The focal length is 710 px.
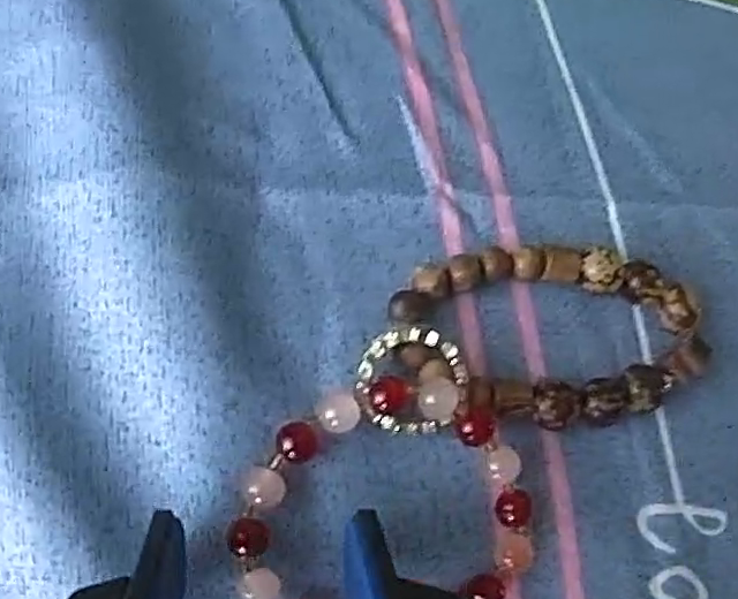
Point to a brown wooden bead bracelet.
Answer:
(536, 263)

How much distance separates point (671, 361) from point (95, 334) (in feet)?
0.42

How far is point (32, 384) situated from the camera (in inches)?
5.02

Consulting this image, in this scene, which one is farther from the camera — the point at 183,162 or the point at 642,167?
the point at 642,167

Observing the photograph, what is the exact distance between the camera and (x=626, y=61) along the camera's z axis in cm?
19.3

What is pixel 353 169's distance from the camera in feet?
0.52

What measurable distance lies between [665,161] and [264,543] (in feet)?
0.47

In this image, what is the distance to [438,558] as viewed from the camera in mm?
134

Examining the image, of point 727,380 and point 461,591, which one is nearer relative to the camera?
point 461,591

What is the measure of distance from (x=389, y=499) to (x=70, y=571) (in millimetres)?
63

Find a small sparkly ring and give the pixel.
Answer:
(393,343)

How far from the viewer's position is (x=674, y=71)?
0.20 metres

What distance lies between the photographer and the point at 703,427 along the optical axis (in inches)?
6.21

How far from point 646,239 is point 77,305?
136mm

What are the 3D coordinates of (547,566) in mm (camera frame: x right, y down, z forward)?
(39, 55, 138)

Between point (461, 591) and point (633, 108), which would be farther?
point (633, 108)

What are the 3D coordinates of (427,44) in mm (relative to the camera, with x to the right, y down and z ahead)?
(17, -67, 178)

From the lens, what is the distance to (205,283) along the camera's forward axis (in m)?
0.14

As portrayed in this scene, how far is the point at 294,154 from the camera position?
0.517 ft
